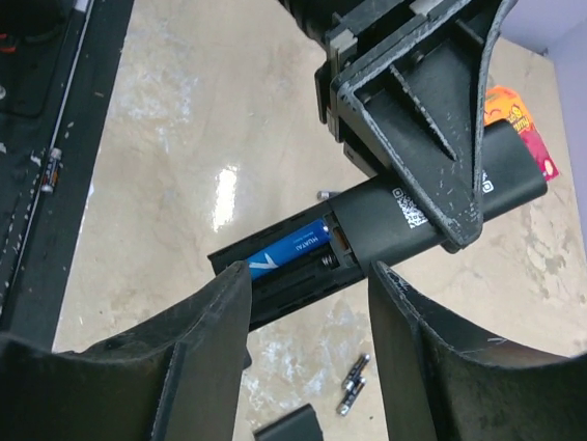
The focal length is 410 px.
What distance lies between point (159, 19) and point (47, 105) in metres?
0.158

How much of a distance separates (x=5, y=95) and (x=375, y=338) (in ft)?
1.314

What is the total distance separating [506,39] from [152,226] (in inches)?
28.35

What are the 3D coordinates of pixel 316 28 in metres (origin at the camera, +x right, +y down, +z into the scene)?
(0.011, -0.093, 0.196)

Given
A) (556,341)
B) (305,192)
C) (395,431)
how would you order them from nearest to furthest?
1. (395,431)
2. (305,192)
3. (556,341)

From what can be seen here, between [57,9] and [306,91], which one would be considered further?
[306,91]

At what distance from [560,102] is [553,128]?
0.070 m

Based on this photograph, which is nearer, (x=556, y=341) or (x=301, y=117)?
(x=301, y=117)

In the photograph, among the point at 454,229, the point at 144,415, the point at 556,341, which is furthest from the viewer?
the point at 556,341

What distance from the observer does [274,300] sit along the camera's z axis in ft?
0.574

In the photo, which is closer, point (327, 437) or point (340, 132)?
point (340, 132)

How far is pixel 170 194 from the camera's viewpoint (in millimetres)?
409

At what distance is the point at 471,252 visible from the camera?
533 millimetres

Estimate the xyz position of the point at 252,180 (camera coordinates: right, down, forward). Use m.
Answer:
(-0.044, -0.044, 0.445)

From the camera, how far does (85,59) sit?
1.378 ft

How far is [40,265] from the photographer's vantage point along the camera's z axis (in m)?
0.355

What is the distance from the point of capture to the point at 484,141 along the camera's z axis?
0.570ft

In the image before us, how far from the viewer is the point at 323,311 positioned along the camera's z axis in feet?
1.424

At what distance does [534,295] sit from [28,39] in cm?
66.6

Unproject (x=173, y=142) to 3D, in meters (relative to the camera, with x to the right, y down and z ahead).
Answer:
(-0.123, -0.080, 0.425)

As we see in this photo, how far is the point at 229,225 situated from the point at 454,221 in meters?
0.291

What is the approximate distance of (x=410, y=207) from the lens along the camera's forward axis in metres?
0.172

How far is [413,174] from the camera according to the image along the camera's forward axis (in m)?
0.167
